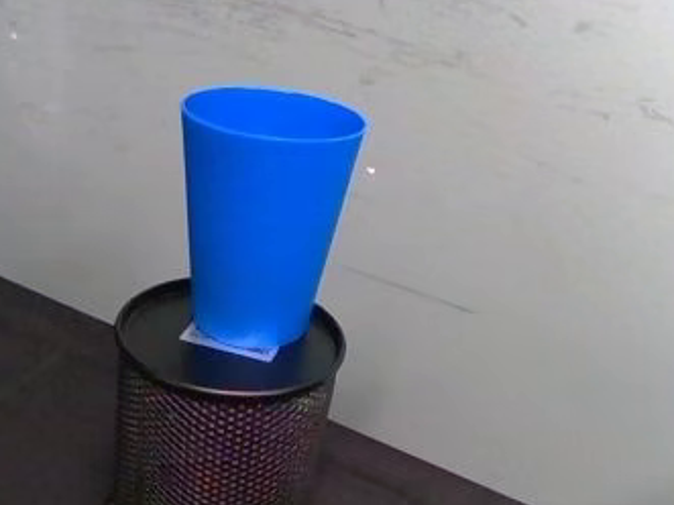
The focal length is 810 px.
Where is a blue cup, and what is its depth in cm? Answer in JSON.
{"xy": [269, 153], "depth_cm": 24.5}
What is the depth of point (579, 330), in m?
0.600
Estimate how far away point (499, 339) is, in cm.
63.7
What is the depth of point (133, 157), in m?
0.774
